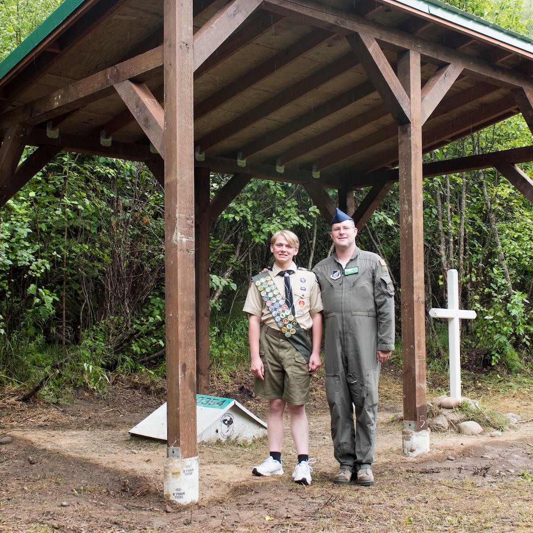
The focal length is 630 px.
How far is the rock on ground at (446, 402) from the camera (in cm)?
621.1
